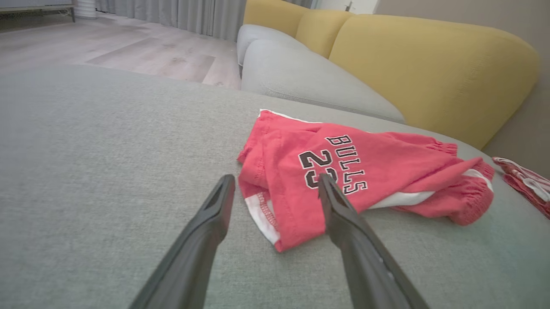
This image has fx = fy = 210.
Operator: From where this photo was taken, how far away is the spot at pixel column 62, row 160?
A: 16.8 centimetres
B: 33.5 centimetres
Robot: A
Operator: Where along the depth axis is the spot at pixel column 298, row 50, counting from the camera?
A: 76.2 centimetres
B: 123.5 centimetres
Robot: B
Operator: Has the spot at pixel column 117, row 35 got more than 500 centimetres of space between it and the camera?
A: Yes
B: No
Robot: B
